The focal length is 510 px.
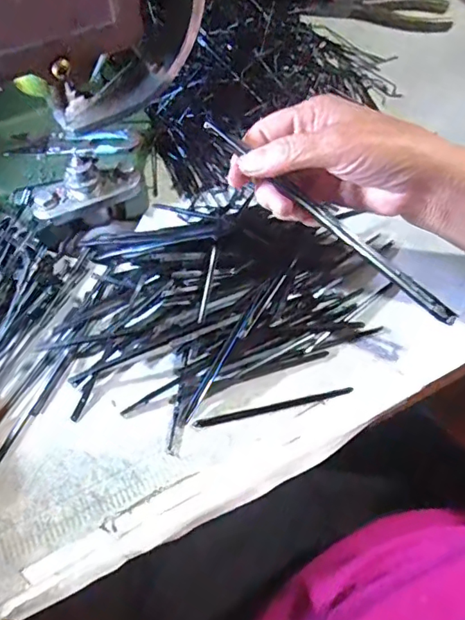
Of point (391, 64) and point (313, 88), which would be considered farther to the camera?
point (391, 64)

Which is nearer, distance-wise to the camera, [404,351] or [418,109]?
[404,351]

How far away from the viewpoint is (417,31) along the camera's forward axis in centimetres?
52.4

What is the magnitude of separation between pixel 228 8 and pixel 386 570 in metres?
0.420

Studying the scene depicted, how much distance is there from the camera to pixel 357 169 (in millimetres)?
287

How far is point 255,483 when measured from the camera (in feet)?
0.961

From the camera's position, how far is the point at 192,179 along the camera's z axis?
405 mm

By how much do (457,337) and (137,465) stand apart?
22.4 cm

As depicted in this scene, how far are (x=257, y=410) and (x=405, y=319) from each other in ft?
0.401

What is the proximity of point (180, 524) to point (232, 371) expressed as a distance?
9.4 centimetres

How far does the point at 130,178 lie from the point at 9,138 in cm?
11.0

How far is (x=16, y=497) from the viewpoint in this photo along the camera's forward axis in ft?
0.936

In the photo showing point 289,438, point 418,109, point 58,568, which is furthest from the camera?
point 418,109

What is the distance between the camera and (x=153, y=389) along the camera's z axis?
1.037ft

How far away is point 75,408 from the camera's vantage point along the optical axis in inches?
12.17

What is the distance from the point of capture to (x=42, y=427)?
30.3cm

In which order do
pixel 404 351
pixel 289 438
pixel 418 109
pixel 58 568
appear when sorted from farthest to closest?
pixel 418 109 → pixel 404 351 → pixel 289 438 → pixel 58 568

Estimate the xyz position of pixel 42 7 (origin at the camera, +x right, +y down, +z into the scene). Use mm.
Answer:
(-82, -131, 220)

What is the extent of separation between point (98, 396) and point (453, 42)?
483 mm

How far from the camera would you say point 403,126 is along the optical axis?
0.288 m

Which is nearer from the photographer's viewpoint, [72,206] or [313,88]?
[72,206]

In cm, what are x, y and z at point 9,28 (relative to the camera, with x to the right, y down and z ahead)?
(-9.7, -12.3, 22.1)

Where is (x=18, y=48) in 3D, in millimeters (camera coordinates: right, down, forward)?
(-97, -119, 229)
